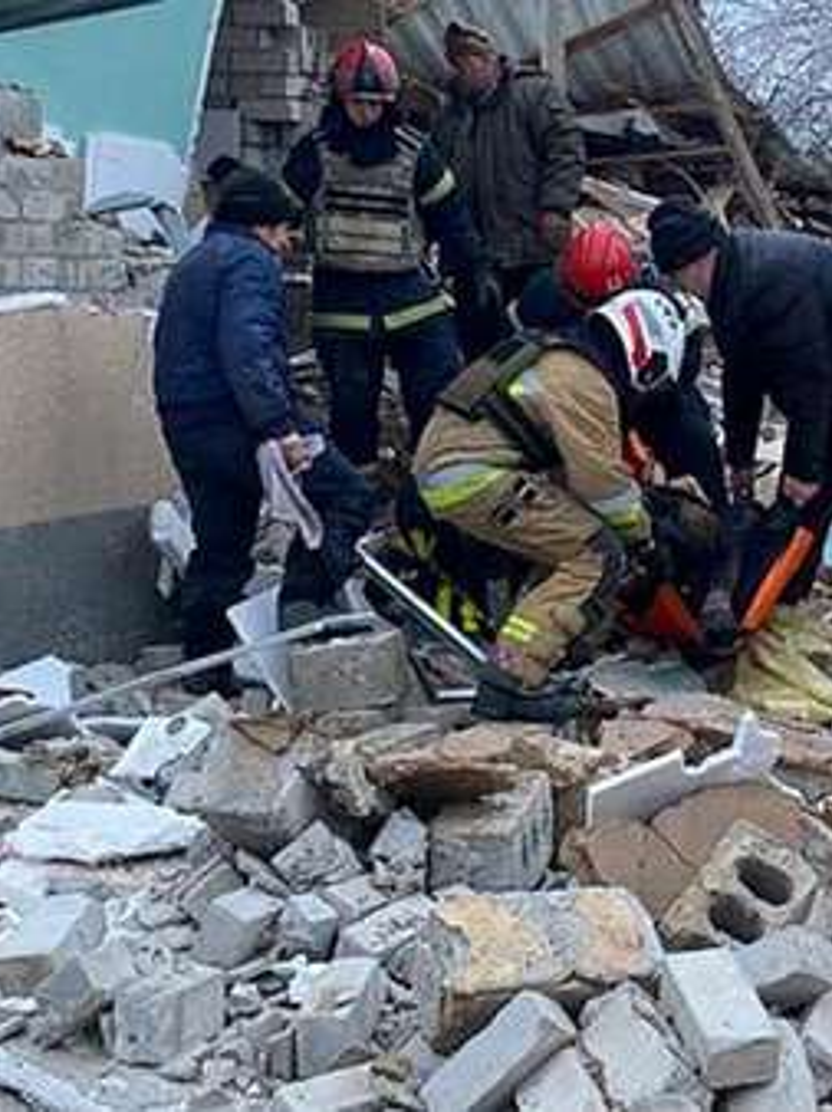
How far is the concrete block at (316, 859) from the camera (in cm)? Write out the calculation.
Endpoints: (290, 885), (346, 839)
Real size: about 16.3 cm
Apparent size = sqrt((346 - 290)^2 + (885 - 839)^2) = 72 px
Focal length: about 2050 px
Depth = focal length * real size / apparent size = 2050 * 16.3 / 72 = 464.1 cm
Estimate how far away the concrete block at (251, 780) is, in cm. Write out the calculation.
Endpoints: (194, 756), (306, 825)
Real size: about 30.4 cm
Apparent size = sqrt((306 - 194)^2 + (825 - 756)^2) = 132 px
Depth = focal length * real size / apparent size = 2050 * 30.4 / 132 = 472.1 cm
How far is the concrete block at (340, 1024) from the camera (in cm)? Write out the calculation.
Endpoints: (339, 958), (339, 1068)
Real size: about 21.5 cm
Apparent size = 1068 - 958 = 110 px
Depth = focal length * real size / apparent size = 2050 * 21.5 / 110 = 400.7 cm
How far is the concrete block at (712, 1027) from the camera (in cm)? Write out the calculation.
Endpoints: (679, 952), (760, 1084)
Real size: about 28.0 cm
Apparent size = sqrt((760 - 679)^2 + (1084 - 952)^2) = 155 px
Depth = focal length * real size / apparent size = 2050 * 28.0 / 155 = 370.3 cm
